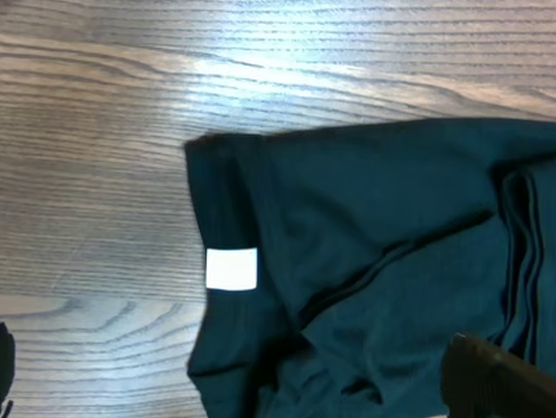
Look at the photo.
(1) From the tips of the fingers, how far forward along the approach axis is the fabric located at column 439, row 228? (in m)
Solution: 0.191 m more.
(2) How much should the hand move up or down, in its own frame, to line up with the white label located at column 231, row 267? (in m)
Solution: Move 0.106 m down.
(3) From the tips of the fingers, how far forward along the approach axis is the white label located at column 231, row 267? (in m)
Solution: 0.173 m more.
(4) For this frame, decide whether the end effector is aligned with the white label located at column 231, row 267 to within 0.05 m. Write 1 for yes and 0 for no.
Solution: 0
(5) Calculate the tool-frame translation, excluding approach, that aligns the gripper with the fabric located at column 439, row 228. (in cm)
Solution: It's 14.1 cm to the right and 8.7 cm down in the gripper's frame.
